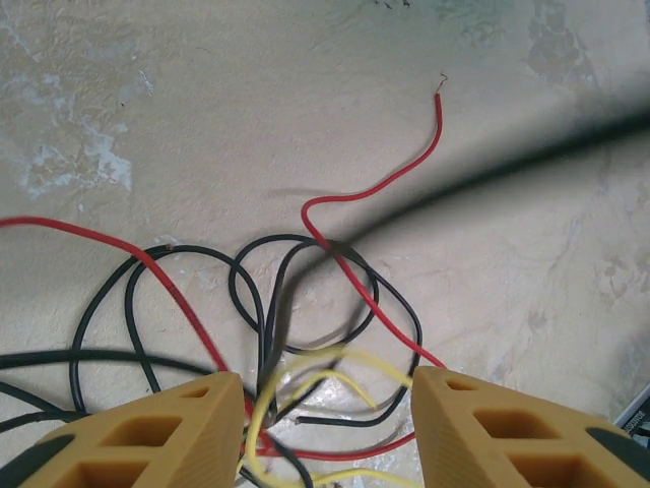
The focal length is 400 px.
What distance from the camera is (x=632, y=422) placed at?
0.359 meters

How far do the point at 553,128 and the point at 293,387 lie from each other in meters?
0.305

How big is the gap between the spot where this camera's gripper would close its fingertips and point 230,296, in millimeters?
113

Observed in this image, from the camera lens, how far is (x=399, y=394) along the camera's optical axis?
0.239 m

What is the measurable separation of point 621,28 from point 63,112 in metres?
0.512

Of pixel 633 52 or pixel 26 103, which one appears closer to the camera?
pixel 26 103

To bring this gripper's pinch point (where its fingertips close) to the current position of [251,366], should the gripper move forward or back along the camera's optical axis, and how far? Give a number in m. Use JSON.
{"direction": "forward", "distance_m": 0.105}

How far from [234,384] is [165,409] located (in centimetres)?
1.6

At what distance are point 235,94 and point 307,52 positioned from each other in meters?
0.054

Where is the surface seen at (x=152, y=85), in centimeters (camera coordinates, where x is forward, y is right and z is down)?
(18.6, -8.0, -7.4)

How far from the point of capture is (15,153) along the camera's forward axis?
15.9cm

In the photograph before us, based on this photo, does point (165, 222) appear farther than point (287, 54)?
No

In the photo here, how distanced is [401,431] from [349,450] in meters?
0.037

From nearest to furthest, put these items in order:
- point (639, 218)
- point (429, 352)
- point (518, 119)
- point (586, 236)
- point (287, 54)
point (287, 54) → point (429, 352) → point (518, 119) → point (586, 236) → point (639, 218)

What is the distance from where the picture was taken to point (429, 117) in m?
0.269

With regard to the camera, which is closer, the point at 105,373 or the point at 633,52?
the point at 105,373

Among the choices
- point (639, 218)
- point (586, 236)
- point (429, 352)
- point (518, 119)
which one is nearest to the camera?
point (429, 352)

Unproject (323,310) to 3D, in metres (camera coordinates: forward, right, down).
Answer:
(0.220, 0.001, 0.038)

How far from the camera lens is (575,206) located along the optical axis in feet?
1.129

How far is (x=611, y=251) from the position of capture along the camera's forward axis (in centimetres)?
36.7

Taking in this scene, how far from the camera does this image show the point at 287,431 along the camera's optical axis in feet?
0.673

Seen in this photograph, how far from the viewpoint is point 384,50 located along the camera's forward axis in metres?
0.255

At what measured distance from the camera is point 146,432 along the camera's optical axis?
7.3cm

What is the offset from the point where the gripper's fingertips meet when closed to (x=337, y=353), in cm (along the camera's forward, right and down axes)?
(12.9, 0.9, 2.8)

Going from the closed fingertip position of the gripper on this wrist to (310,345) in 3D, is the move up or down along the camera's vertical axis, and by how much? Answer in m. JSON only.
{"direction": "down", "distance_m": 0.022}

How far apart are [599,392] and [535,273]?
0.132 m

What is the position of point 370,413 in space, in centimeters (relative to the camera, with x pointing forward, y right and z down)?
(22.9, 2.9, 10.0)
